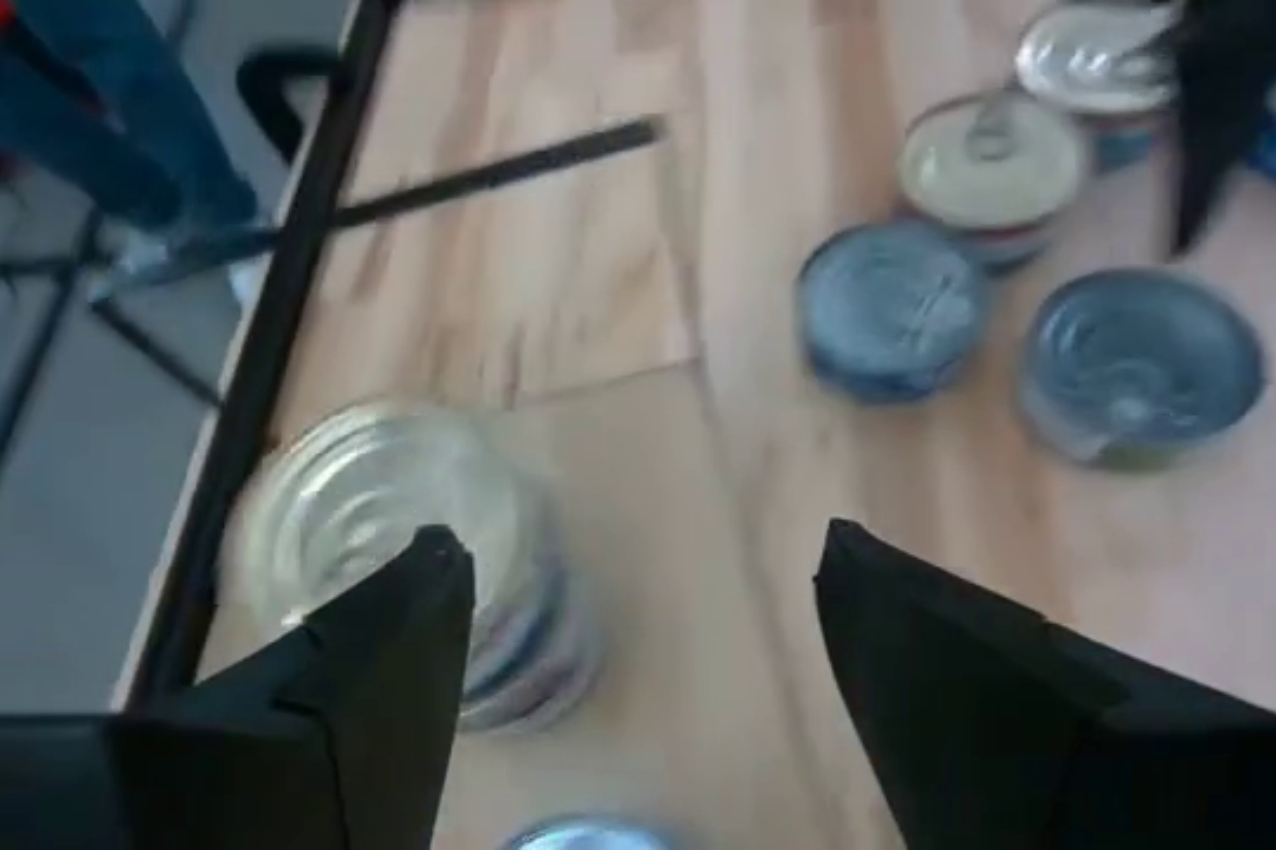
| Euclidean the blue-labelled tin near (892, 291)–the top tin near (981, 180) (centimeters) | 6.9 |
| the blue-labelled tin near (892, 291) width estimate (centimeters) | 8.2 |
